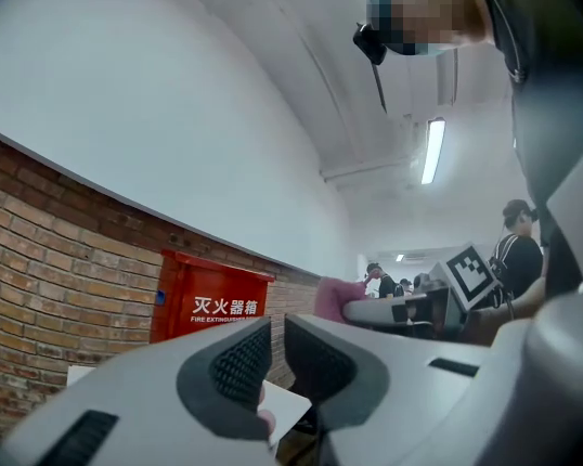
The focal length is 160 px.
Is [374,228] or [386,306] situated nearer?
[386,306]

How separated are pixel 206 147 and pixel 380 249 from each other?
3699mm

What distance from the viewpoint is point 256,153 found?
1083 millimetres

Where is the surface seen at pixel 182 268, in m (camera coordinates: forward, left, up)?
(0.343, 0.262, -0.085)

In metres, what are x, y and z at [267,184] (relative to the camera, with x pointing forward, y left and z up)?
(1.166, 0.176, 0.355)

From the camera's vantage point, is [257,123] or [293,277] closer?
[257,123]

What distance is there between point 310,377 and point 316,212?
1973 mm

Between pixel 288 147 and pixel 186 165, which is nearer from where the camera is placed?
pixel 186 165

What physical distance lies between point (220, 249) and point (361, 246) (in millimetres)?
3358

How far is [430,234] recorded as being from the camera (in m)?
2.977

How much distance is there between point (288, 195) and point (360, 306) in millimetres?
1333

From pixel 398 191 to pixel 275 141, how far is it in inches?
111.18

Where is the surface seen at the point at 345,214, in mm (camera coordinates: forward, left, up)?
(3520, -1176, 416)

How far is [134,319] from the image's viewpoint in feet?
1.530

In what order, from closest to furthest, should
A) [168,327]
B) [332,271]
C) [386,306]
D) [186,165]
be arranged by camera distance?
[386,306], [168,327], [186,165], [332,271]

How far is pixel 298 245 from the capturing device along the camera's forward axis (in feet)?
4.963

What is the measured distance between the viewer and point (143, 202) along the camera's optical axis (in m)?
0.466

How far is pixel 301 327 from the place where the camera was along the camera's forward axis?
0.090 m

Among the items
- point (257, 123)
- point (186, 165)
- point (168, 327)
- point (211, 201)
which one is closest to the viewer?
point (168, 327)

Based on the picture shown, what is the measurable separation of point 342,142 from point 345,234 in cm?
177.2

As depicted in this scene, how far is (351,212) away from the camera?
375.1cm

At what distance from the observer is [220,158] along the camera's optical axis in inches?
31.70

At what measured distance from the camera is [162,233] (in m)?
0.630
